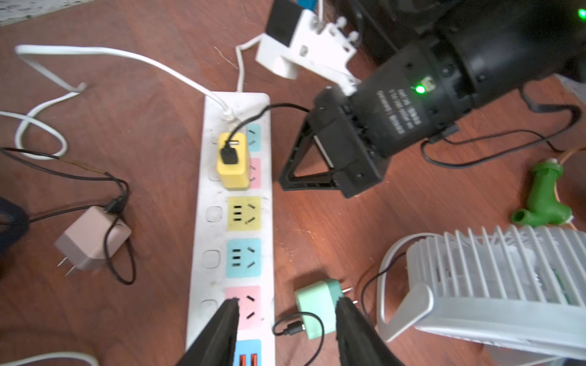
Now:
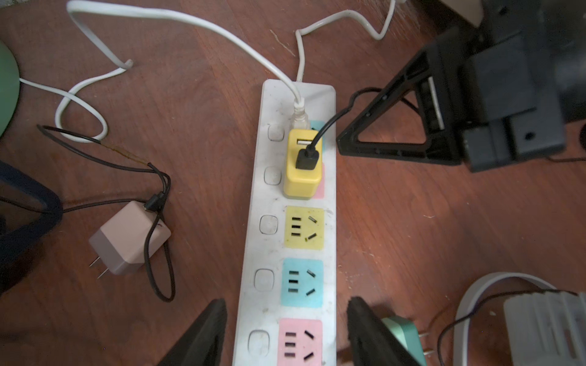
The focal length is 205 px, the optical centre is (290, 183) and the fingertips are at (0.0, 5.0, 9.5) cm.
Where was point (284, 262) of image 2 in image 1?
[228, 242]
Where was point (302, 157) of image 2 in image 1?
[224, 155]
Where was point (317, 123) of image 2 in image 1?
[253, 125]
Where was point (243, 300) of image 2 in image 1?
[194, 277]
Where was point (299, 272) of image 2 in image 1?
[240, 249]
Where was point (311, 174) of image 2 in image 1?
[236, 167]
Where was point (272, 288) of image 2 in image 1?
[218, 265]
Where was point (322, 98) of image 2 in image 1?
[258, 104]
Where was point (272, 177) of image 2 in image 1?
[215, 174]
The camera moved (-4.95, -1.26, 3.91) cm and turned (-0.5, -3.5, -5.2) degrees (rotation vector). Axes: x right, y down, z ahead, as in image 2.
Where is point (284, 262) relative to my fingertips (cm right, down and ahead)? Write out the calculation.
Match in image 1: (228, 242)
Lens distortion: small
Corrected for the turn = (228, 242) rotated by (0.5, 3.5, 5.2) degrees = (237, 234)
Parallax in x = 237 - 284 = -47 px
Pixels from centre = 237 - 290 = -53 px
Depth = (focal length * move right - pixels from centre * move ahead) / parallax = (205 * (-4.95) - (-53) * 3.91) / (-47) = (-1014.75 - (-207.23)) / (-47) = -807.52 / (-47) = 17.2 cm
Right of the camera ≈ -0.5 cm
Down from the camera ≈ 6.1 cm
Offset = (right, down, depth) - fingertips = (-0.5, 6.1, 17.2) - (0.0, 5.0, 9.5) = (-0.5, 1.1, 7.7) cm
Would closing now pinch that exact spot? no
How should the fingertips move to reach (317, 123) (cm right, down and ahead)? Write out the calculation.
Match in image 1: (253, 125)
Lens distortion: small
Corrected for the turn = (253, 125) rotated by (0.5, 3.5, 5.2) degrees = (271, 121)
Parallax in x = 271 - 317 = -46 px
Pixels from centre = 271 - 290 = -19 px
Depth = (focal length * move right - pixels from centre * move ahead) / parallax = (205 * (-4.95) - (-19) * 3.91) / (-46) = (-1014.75 - (-74.29)) / (-46) = -940.46 / (-46) = 20.4 cm
Right of the camera ≈ 2.7 cm
Down from the camera ≈ -5.6 cm
Offset = (right, down, depth) - fingertips = (2.7, -5.6, 20.4) - (0.0, 5.0, 9.5) = (2.7, -10.6, 10.9) cm
Would closing now pinch that exact spot? no
